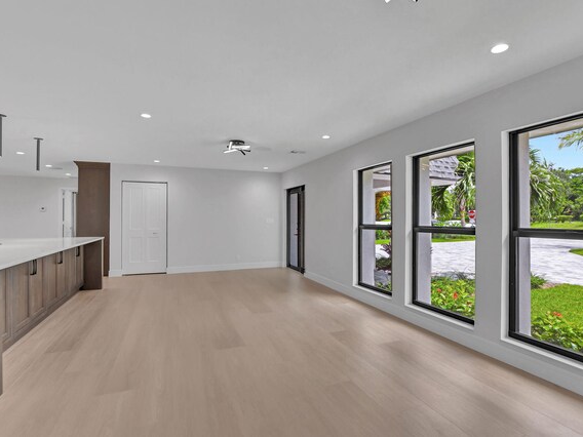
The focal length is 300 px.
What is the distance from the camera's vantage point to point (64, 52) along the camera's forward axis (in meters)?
2.25

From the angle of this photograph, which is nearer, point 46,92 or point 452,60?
point 452,60

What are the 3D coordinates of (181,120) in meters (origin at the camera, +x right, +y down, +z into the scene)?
(-1.37, -1.22, 3.76)

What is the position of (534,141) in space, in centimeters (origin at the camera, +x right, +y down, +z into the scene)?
(218, -70, 270)

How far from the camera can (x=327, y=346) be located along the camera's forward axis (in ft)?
10.0

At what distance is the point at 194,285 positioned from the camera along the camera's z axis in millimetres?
5791

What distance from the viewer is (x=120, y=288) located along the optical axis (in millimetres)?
5519

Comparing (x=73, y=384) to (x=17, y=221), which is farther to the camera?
(x=17, y=221)

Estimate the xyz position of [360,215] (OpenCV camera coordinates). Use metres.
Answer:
(1.16, -0.04, 5.05)

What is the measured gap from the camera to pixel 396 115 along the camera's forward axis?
11.6 feet

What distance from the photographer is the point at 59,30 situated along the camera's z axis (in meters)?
1.97

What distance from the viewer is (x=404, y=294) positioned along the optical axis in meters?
3.86

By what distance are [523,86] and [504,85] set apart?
6.7 inches

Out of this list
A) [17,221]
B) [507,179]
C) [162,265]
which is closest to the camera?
[507,179]

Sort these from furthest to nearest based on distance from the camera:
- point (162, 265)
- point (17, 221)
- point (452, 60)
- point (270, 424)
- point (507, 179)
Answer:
point (17, 221) > point (162, 265) > point (507, 179) > point (452, 60) > point (270, 424)

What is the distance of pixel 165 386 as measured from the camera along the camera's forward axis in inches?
91.1

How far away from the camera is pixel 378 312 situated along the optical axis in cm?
419

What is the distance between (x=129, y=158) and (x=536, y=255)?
21.6 feet

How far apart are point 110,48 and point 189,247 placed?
5.50 meters

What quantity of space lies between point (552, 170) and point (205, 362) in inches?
137

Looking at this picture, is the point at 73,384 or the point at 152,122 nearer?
the point at 73,384

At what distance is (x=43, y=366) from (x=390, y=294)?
391 centimetres

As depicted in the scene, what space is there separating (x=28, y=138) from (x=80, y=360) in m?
3.75
